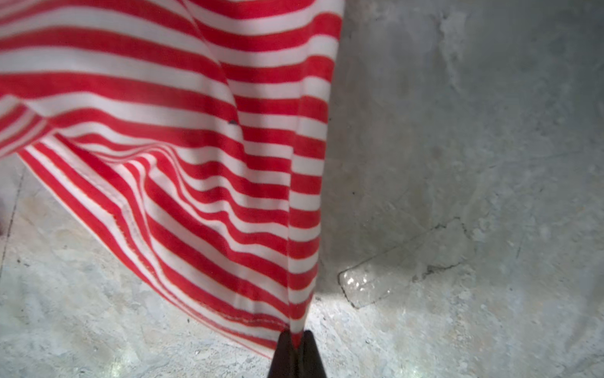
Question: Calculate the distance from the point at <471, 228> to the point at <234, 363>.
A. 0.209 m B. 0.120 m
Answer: B. 0.120 m

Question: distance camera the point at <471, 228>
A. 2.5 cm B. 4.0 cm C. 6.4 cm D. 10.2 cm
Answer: D. 10.2 cm

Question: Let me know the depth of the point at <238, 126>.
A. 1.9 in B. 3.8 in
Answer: B. 3.8 in

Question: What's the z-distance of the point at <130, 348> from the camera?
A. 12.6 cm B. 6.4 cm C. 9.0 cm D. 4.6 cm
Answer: A. 12.6 cm

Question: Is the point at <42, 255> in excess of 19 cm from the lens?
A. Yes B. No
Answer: B. No

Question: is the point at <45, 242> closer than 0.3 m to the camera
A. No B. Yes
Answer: B. Yes

